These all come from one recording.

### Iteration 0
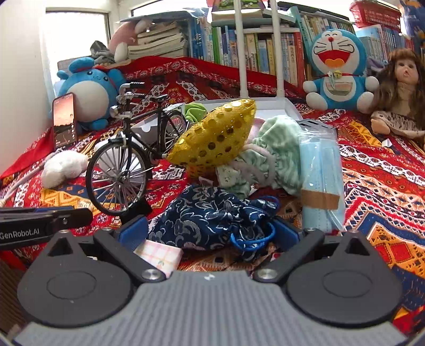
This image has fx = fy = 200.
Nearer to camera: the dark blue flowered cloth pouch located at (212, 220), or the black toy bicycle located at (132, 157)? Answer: The dark blue flowered cloth pouch
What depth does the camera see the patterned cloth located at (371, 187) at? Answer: 17.3 cm
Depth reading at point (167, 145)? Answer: 24.2 cm

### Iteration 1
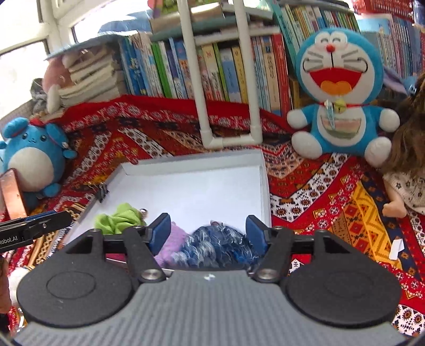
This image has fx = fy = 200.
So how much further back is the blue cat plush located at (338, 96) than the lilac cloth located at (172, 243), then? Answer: 4.2 cm
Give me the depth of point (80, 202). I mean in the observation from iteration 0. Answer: 21.8 cm
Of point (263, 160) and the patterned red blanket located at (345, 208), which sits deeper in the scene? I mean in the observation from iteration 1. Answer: Point (263, 160)
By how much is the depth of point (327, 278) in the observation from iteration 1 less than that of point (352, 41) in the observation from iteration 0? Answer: 27.4 cm
